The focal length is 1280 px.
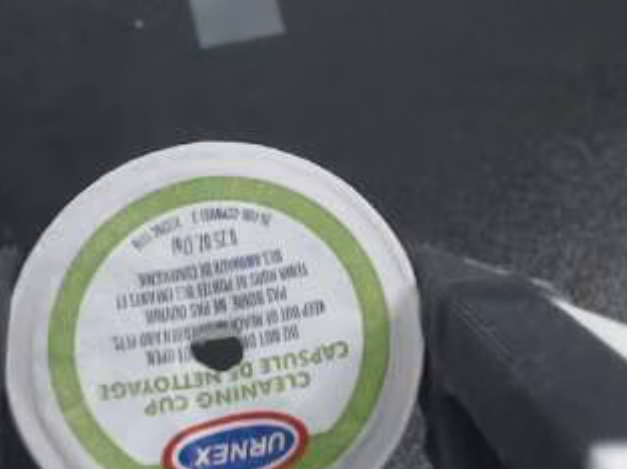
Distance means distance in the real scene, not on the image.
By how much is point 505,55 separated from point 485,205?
1.34 inches

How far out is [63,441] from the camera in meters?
0.117

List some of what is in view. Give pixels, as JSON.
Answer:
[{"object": "capsule", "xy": [217, 347]}]

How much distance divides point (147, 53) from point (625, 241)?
10.5 cm

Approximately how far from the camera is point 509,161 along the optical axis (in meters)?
0.263

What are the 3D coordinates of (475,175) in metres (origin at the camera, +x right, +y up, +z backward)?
(0.033, 0.012, -0.262)

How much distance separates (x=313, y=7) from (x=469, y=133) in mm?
43

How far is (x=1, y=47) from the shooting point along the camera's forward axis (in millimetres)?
265

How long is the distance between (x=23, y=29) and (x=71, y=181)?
3.7cm

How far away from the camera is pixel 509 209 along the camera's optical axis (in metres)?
0.260

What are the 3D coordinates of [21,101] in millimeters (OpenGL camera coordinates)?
(-60, 28, -261)

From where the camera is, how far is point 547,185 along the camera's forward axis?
26.2 cm

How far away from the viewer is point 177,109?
263 millimetres

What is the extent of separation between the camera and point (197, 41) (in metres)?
0.268

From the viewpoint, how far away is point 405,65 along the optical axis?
0.269 meters
